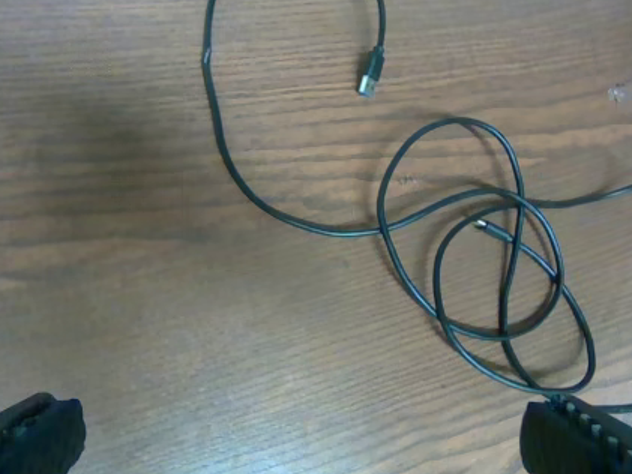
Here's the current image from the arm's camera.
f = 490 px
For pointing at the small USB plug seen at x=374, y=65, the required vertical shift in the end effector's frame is up.
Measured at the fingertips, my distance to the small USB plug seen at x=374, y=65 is 31.0 cm.
